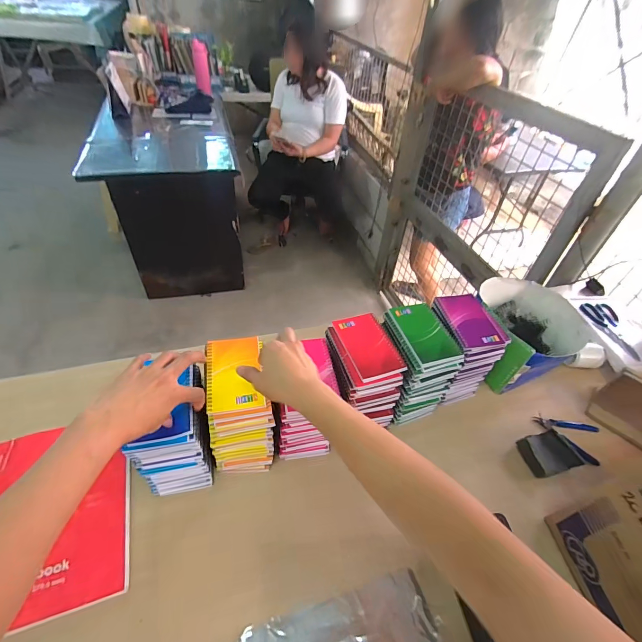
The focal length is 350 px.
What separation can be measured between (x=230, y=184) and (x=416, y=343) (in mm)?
1762

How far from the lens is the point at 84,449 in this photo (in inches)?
13.27

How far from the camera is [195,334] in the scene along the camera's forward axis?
216.3 centimetres

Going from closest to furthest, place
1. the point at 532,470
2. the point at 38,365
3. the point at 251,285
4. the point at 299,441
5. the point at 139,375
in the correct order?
the point at 139,375 → the point at 299,441 → the point at 532,470 → the point at 38,365 → the point at 251,285

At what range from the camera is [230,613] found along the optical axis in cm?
52.0

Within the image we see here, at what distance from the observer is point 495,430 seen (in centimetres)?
72.7

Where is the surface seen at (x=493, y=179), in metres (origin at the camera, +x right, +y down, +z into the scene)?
(0.727, -0.599, 1.483)

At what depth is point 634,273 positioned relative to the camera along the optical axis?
1.084 meters

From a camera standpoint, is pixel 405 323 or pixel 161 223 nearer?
pixel 405 323

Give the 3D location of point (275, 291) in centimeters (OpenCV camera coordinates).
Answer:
(-35.2, -22.8, 270.7)

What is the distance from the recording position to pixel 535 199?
1278mm

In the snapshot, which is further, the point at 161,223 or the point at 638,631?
the point at 161,223

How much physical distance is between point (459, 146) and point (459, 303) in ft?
4.221

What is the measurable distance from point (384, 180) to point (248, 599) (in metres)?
2.511

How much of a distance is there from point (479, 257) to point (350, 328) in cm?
120.6

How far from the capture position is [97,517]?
57.0 cm

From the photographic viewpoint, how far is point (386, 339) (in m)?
0.636

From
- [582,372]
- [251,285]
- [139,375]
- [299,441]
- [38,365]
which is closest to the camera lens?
[139,375]

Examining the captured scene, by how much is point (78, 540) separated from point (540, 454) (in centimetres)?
82.1

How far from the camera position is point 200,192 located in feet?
6.800

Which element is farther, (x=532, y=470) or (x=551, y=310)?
(x=551, y=310)

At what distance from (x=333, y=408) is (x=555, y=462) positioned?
0.562m

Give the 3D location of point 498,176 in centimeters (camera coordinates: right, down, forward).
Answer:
(72.6, -59.0, 143.8)
